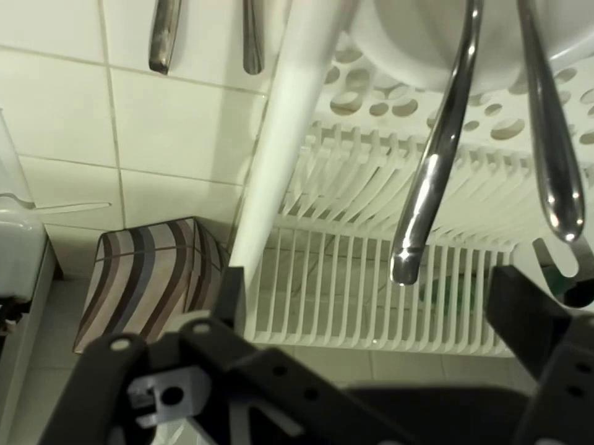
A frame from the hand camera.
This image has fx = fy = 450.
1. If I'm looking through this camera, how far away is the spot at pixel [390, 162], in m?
That's 0.368 m.
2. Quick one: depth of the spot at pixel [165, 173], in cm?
40.9 cm, roughly.
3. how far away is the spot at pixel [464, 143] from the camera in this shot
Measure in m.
0.365 m.
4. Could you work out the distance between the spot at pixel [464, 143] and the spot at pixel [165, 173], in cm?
Looks like 25.7 cm.
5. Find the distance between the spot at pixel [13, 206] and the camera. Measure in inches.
Roughly 17.9 in from the viewpoint.
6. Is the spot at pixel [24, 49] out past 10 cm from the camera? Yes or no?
Yes
